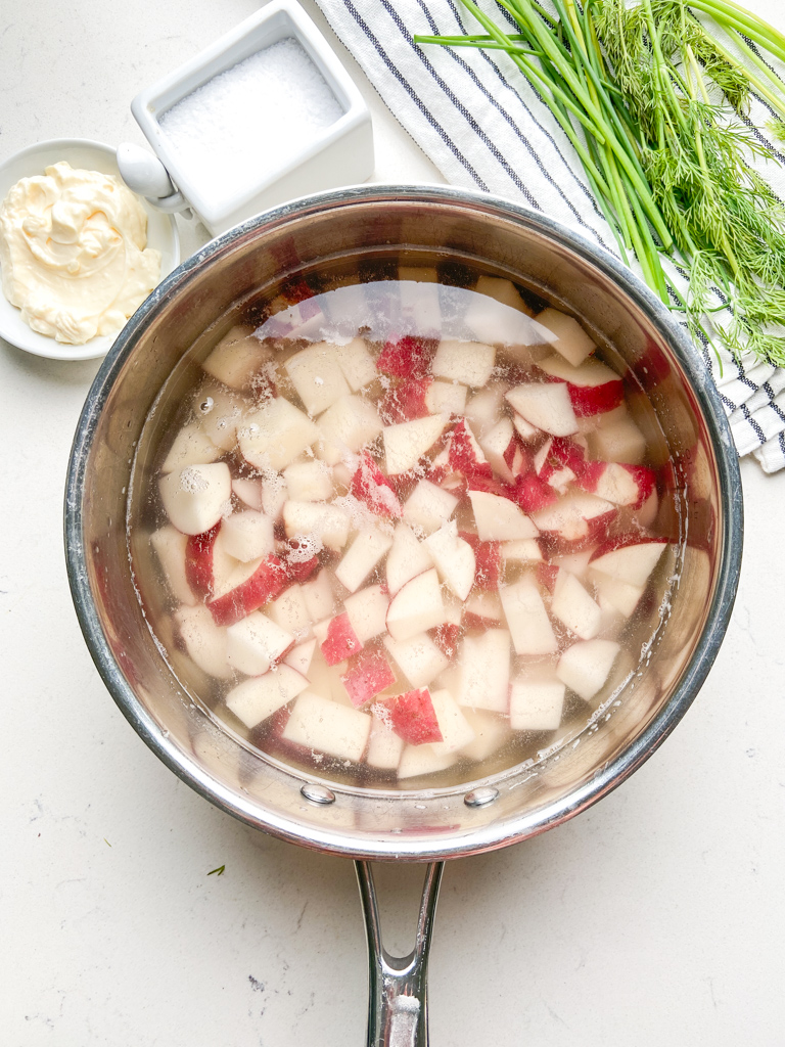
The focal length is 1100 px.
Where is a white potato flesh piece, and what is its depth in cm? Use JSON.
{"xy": [485, 671], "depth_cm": 36.4}
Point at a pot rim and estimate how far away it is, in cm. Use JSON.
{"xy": [514, 823], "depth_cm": 32.2}
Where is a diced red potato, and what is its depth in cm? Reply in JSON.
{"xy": [328, 727], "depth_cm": 36.5}
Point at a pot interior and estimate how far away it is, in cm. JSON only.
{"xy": [376, 256], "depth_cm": 37.2}
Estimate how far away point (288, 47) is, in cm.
38.5
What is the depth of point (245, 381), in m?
0.377
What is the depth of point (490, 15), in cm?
40.0
